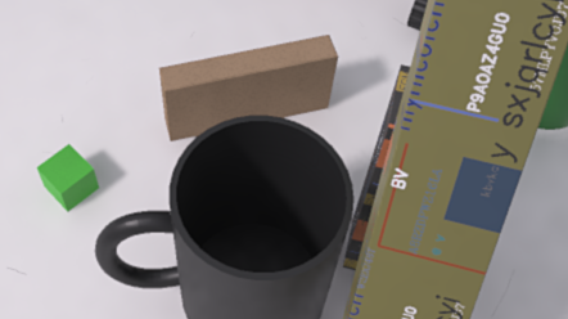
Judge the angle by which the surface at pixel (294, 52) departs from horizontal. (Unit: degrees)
0
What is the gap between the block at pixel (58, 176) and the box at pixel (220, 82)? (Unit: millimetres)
50
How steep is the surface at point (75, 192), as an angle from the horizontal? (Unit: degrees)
89
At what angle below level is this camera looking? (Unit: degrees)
60
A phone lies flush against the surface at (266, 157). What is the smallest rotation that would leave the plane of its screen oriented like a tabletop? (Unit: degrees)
90
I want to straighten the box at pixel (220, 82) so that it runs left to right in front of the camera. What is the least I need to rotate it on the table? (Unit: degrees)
16
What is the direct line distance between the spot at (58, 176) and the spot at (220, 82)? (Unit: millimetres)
102
